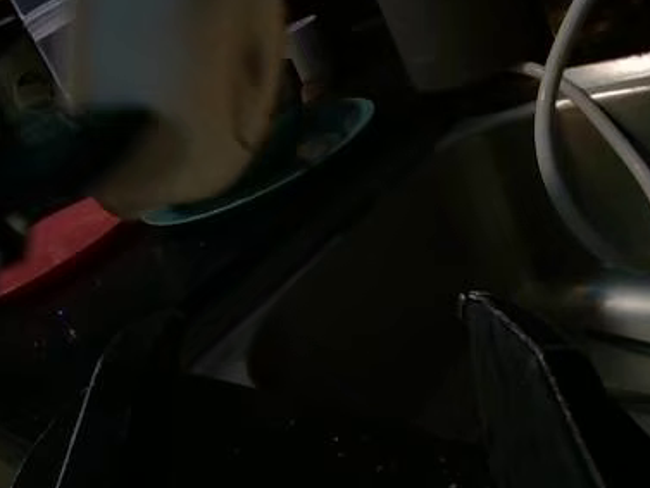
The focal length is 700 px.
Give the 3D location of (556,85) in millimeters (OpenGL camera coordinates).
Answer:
(131, 91, -406)

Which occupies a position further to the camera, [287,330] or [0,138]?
[287,330]

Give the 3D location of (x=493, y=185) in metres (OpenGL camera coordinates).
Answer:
(0.123, 0.044, -0.523)

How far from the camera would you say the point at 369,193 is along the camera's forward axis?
0.482 m

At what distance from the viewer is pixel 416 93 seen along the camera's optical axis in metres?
0.604

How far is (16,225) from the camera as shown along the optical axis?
0.924ft

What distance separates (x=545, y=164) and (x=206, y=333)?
0.712ft

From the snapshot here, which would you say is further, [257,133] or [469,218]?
[469,218]

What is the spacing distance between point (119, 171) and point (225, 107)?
2.45 inches

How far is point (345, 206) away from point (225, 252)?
8.8 cm

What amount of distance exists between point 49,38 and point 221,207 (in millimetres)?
176

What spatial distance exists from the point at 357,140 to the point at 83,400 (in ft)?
1.654

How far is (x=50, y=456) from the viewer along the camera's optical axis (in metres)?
0.072

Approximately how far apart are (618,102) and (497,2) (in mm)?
137

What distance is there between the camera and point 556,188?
40.8 centimetres

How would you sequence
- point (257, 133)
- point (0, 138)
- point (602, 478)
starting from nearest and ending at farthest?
1. point (602, 478)
2. point (0, 138)
3. point (257, 133)

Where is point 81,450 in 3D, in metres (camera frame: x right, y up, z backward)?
(-0.026, -0.022, -0.072)

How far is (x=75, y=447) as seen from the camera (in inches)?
2.85

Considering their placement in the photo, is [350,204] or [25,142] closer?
[25,142]

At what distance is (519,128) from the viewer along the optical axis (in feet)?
1.626

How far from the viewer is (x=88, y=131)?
0.288 m

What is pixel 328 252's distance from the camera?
17.69 inches

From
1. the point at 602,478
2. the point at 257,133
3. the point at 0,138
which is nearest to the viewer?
the point at 602,478
